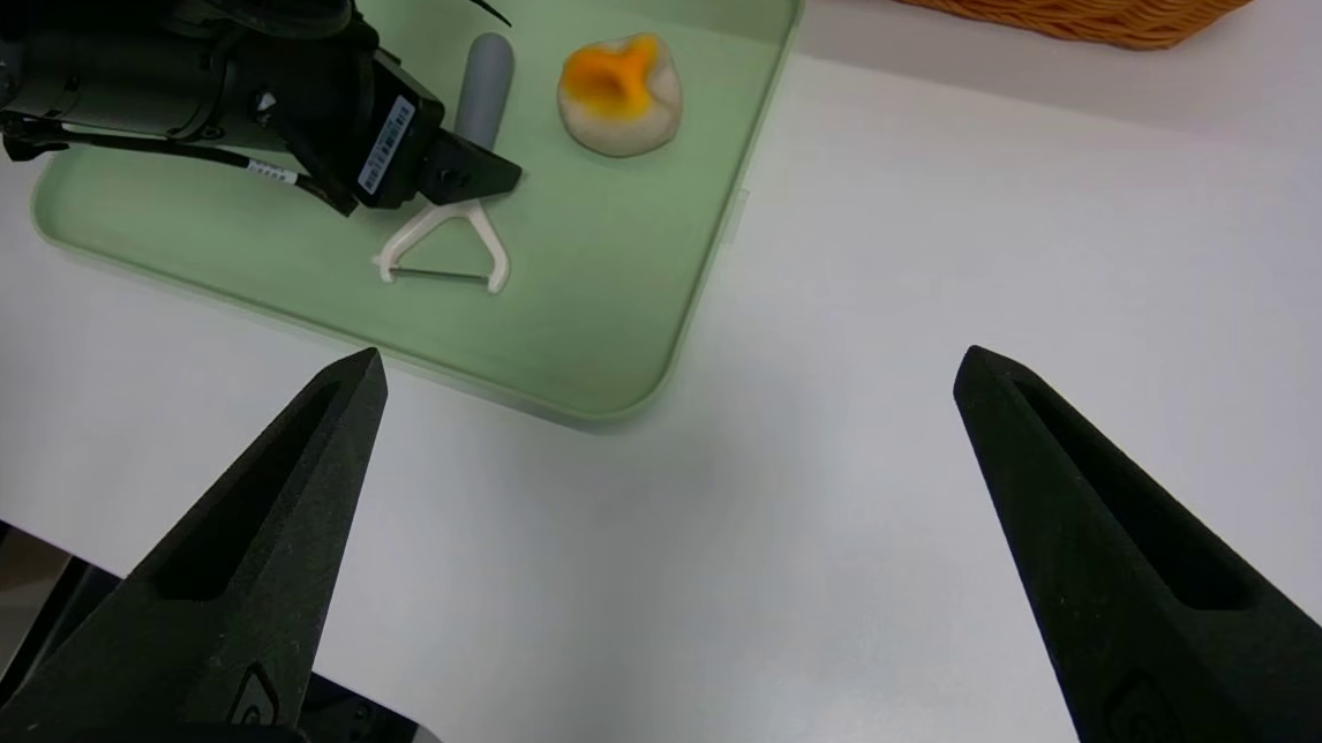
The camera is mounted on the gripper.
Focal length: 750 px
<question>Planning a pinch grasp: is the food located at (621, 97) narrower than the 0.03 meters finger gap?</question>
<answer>No</answer>
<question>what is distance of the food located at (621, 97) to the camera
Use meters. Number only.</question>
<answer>0.35</answer>
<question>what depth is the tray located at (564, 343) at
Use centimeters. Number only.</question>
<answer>36</answer>
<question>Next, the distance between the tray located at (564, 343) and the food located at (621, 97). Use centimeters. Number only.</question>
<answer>12</answer>
